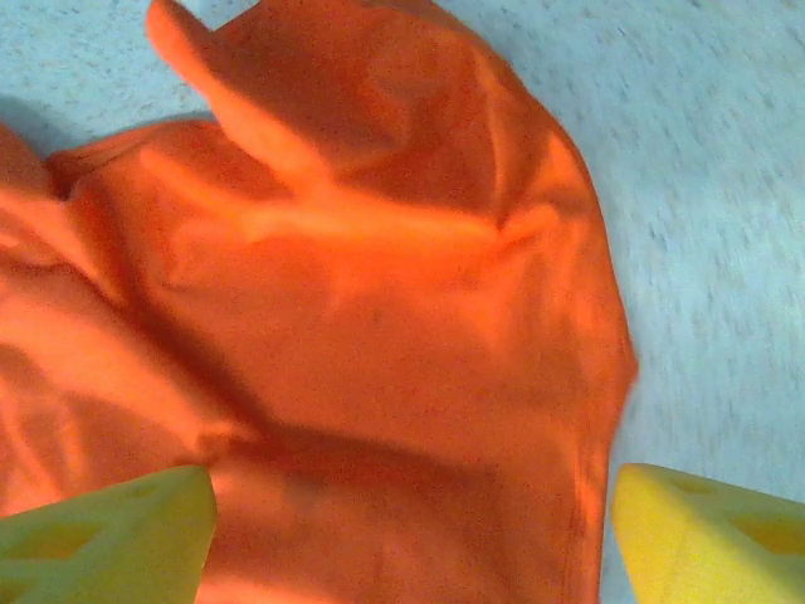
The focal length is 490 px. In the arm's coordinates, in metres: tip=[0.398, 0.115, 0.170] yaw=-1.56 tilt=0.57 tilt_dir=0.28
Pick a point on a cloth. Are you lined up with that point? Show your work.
Cloth: at (377, 315)
Spot straight below the gripper: (461, 403)
Gap right in the picture ~ -0.043 m
Gap up in the picture ~ 0.043 m
Picture right, in the arm's axes = (cos(yaw), sin(yaw)) = (cos(-1.56), sin(-1.56)) = (0.011, -1.000)
Picture up, in the arm's axes = (-sin(yaw), cos(yaw)) = (1.000, 0.011)
Move = gap right * picture right + gap up * picture up = -0.043 * (0.011, -1.000) + 0.043 * (1.000, 0.011) = (0.043, 0.043) m
New position = tip + move = (0.398, 0.115) + (0.043, 0.043) = (0.441, 0.158) m
Length of the move = sqrt(0.043**2 + 0.043**2) = 0.061 m
Lined up (within 0.02 m)? 0.061 >= 0.02, so no
